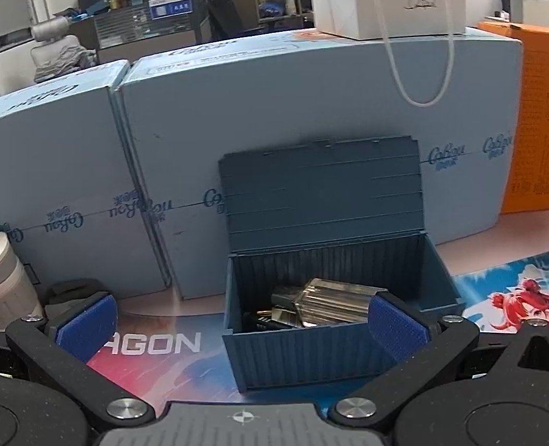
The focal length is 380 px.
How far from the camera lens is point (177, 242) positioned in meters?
0.433

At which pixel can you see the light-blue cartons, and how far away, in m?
(307, 147), 0.385 m

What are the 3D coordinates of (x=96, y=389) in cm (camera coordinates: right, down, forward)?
(-3.1, 3.1, 6.0)

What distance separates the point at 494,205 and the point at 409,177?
218 millimetres

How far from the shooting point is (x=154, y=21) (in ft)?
6.647

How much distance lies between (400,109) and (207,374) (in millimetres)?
351

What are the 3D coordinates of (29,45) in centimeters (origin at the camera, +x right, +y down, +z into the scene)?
(-229.5, -167.9, 287.4)

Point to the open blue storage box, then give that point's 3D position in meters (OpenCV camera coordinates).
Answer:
[307, 347], at (0.030, 0.109, 0.329)

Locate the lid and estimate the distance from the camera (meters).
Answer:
(319,190), 0.393 meters

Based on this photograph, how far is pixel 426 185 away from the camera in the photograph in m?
0.457

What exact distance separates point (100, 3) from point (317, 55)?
3925 mm

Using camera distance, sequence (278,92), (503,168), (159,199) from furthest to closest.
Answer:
(503,168) → (159,199) → (278,92)

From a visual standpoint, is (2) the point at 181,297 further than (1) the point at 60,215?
Yes

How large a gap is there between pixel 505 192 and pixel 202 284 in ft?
1.567

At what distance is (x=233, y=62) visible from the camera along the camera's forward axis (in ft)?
1.109

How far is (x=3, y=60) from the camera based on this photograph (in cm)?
259.8

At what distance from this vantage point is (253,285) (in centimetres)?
42.3

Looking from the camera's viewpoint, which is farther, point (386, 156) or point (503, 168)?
point (503, 168)

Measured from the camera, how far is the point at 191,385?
1.246ft

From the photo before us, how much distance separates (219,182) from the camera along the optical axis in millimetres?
402
